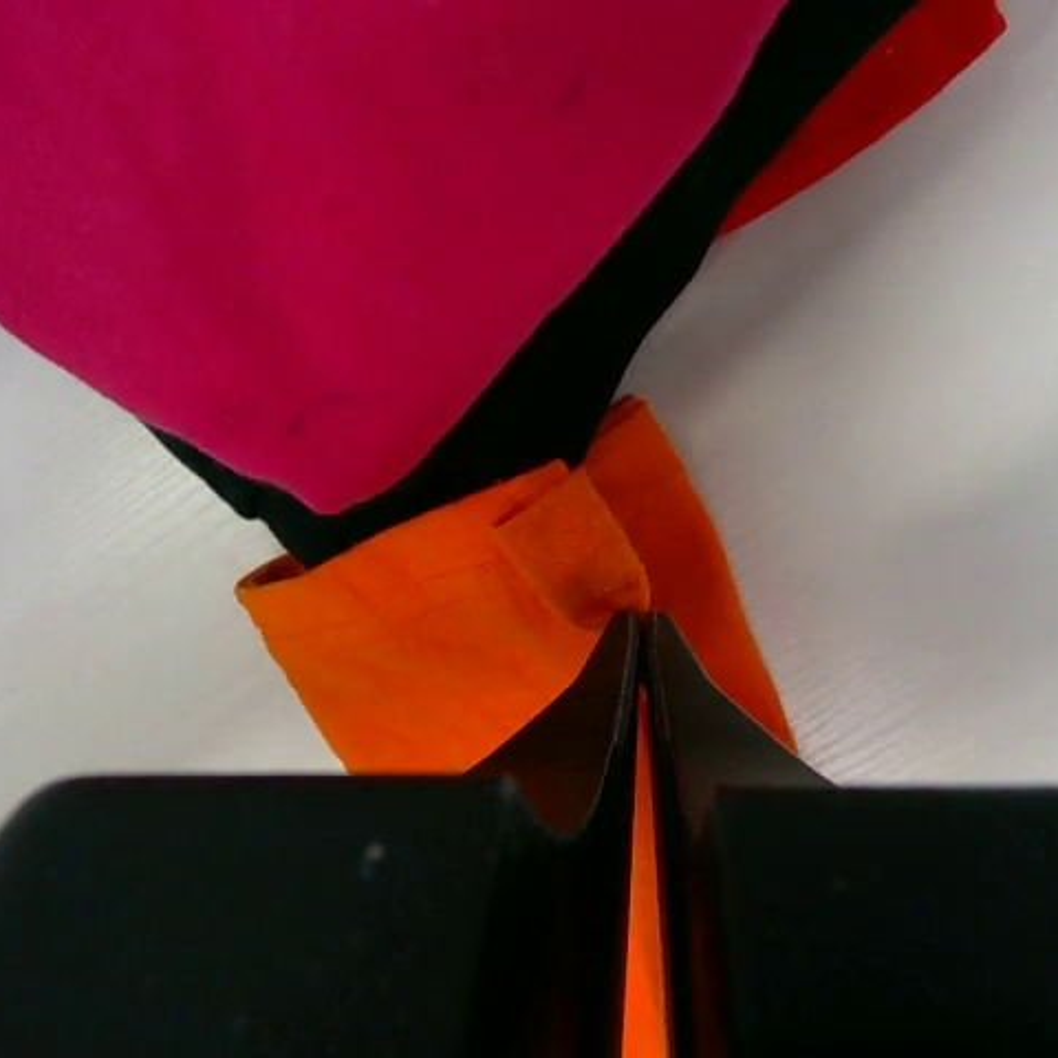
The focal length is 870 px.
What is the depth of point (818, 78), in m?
0.156
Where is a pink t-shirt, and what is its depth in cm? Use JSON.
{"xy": [287, 221], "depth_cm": 11.9}
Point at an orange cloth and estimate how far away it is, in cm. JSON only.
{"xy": [424, 644], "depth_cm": 18.6}
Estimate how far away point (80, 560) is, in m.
0.238
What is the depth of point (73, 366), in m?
0.133
